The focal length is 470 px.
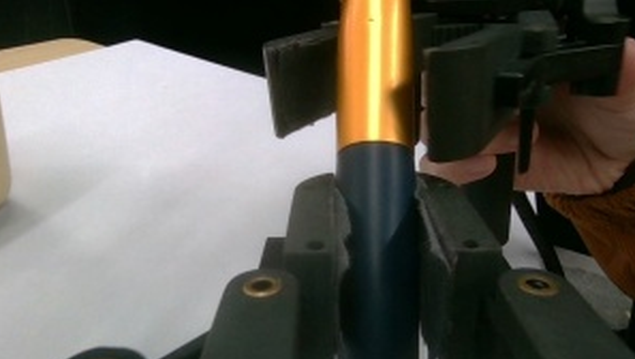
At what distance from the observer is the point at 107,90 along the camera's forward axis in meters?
0.44

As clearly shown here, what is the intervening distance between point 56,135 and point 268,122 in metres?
0.18

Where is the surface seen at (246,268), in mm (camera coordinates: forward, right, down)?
(266, -40, 51)

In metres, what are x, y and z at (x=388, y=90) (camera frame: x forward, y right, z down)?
(0.088, 0.013, -0.017)

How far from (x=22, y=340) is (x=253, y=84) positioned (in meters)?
0.38

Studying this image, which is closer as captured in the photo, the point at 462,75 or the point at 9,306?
the point at 462,75

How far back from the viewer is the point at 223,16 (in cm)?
98.3

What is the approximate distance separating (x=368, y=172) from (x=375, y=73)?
2.0cm

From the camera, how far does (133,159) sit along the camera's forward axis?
1.132ft

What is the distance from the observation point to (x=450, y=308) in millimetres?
69

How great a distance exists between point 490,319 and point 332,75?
8.4 cm

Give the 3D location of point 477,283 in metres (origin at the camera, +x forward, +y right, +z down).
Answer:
(0.068, 0.024, 0.015)

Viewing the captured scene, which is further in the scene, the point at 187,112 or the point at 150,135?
the point at 187,112

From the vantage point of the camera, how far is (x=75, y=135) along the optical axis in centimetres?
36.0

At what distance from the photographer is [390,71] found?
3.57 inches

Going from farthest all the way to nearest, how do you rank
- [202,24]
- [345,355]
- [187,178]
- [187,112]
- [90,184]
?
[202,24] → [187,112] → [187,178] → [90,184] → [345,355]

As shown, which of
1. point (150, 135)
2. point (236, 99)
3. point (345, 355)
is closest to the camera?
point (345, 355)

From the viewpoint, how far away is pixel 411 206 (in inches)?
3.35

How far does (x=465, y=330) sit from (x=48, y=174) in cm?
31.3

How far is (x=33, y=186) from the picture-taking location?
0.29 metres

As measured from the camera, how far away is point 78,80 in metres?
0.45

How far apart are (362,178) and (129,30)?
1200mm

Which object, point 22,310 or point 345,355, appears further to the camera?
point 22,310
